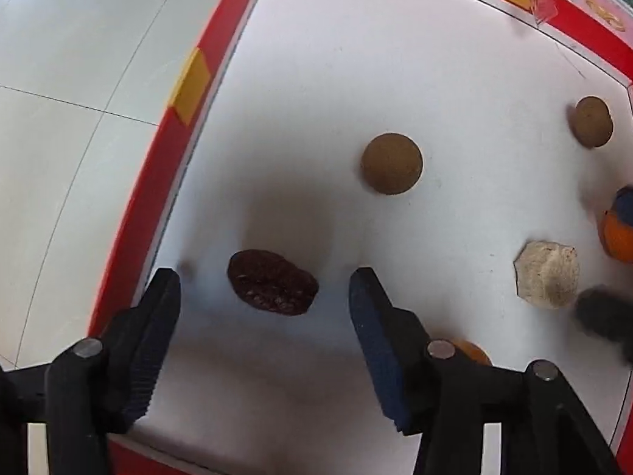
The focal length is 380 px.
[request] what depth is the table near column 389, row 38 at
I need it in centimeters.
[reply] roughly 16 cm
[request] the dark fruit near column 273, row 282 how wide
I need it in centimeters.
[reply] roughly 2 cm
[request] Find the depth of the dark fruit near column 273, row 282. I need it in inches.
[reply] roughly 5 in
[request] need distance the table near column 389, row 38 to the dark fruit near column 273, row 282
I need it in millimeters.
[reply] roughly 121 mm
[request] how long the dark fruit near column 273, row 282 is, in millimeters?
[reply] roughly 30 mm
